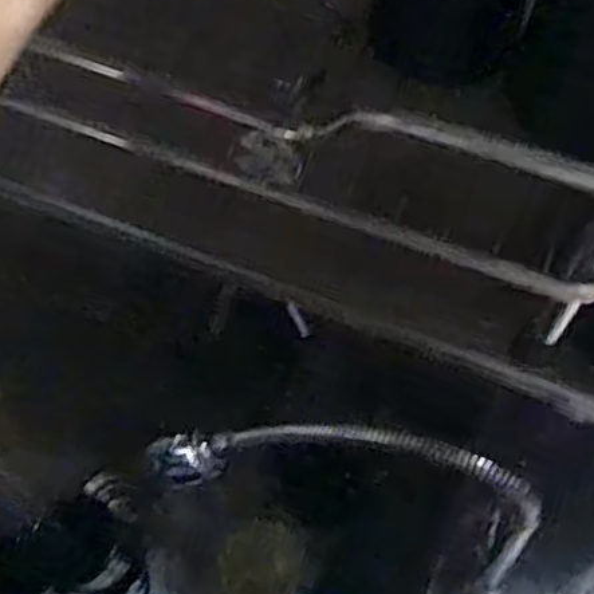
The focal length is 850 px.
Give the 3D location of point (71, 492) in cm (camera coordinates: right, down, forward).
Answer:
(-27.7, 24.1, 103.7)

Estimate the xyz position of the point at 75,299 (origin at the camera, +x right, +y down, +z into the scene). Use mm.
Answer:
(-288, 3, 1092)

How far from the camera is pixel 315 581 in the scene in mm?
966

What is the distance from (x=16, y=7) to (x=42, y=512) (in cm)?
86.5

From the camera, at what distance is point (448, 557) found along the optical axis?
0.721 metres

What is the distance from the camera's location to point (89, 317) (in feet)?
3.539

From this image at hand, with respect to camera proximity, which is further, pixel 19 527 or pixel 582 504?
pixel 19 527

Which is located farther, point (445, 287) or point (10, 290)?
point (10, 290)

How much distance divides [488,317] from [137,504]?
19.44 inches

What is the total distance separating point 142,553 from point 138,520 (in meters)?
0.037

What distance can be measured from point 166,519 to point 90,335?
0.823 ft

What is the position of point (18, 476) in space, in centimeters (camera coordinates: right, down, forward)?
(-34.8, 22.4, 104.6)

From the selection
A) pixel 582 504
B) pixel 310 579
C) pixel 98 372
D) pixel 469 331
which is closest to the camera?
pixel 582 504

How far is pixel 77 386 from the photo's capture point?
1065 millimetres

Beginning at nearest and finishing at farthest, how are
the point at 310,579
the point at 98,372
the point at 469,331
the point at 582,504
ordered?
1. the point at 582,504
2. the point at 469,331
3. the point at 310,579
4. the point at 98,372

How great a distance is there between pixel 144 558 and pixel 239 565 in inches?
4.50

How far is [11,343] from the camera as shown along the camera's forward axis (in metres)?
1.092

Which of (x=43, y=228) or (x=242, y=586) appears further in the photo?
(x=43, y=228)

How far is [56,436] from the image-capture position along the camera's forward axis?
41.40 inches

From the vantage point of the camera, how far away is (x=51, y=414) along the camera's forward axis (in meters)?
1.061

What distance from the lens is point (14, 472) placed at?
1.049 metres

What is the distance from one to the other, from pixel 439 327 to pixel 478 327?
0.145 ft

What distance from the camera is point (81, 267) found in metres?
1.089
